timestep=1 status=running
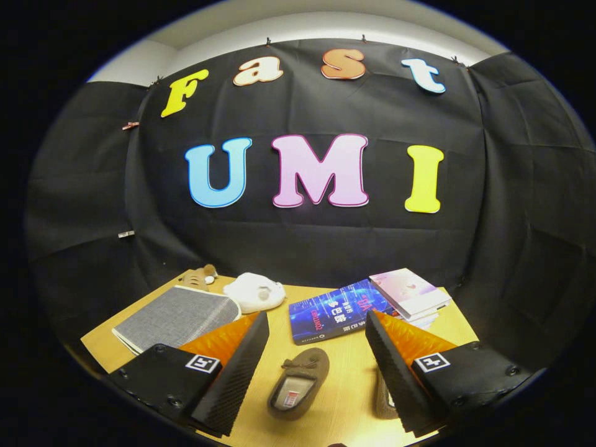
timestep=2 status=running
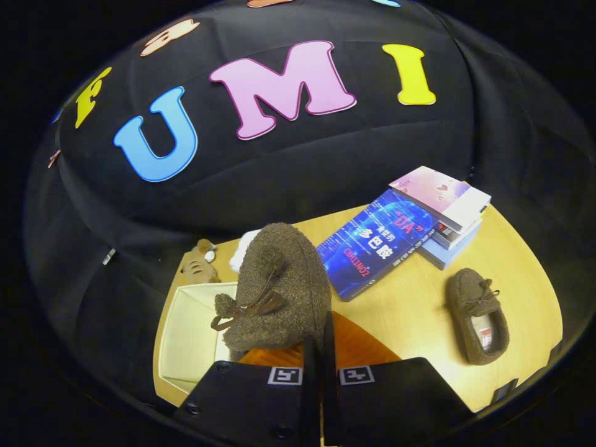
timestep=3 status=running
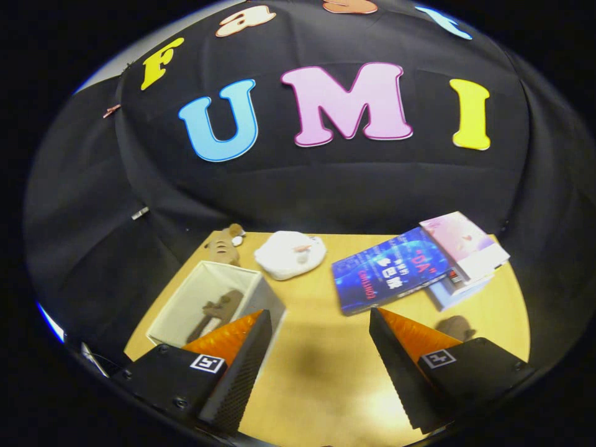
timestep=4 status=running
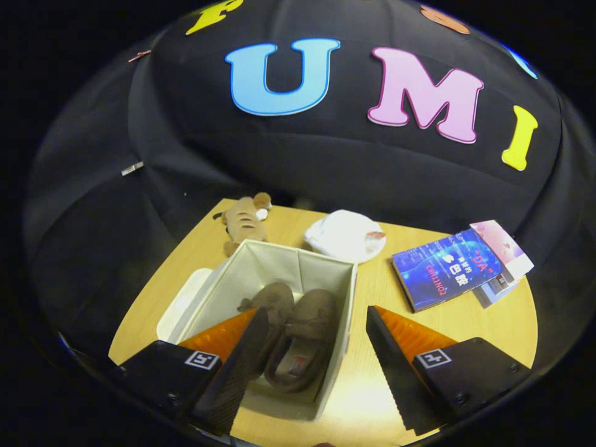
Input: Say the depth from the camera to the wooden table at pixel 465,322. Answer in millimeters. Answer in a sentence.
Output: Seen from the camera, the wooden table at pixel 465,322 lies at a depth of 300 mm.
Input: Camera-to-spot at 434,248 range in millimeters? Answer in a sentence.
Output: Looking through the camera, the spot at 434,248 is about 428 mm away.
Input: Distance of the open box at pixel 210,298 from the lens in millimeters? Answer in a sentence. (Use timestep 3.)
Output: From where the picture was taken, the open box at pixel 210,298 is about 487 mm away.
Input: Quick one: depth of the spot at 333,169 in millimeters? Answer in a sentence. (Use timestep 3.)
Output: The distance between the lens and the spot at 333,169 is 640 mm.
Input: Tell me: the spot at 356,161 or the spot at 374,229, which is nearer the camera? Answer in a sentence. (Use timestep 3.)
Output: Between the spot at 356,161 and the spot at 374,229, the one more in the foreground is the spot at 356,161.
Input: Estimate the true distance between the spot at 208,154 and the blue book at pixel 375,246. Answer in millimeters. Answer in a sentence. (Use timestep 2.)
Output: The spot at 208,154 and the blue book at pixel 375,246 sit about 575 mm from each other.
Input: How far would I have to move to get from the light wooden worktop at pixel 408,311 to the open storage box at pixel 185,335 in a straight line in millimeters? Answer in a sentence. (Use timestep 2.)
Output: Measured in 3D, the distance from the light wooden worktop at pixel 408,311 to the open storage box at pixel 185,335 is 496 mm.
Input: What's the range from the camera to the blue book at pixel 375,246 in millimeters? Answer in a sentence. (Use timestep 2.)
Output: The blue book at pixel 375,246 sits 403 mm from the camera.
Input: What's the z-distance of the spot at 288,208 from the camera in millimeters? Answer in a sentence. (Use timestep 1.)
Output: The camera sees the spot at 288,208 at a depth of 789 mm.
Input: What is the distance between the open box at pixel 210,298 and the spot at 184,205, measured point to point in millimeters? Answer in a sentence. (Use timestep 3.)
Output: Measured point to point, the open box at pixel 210,298 and the spot at 184,205 are 655 mm apart.
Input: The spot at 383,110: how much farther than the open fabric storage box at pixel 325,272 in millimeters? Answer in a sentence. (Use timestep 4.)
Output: Depth-wise, the spot at 383,110 exceeds the open fabric storage box at pixel 325,272 by 114 mm.
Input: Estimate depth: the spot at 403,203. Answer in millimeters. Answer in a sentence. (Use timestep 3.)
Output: The spot at 403,203 has a depth from the camera of 647 mm.
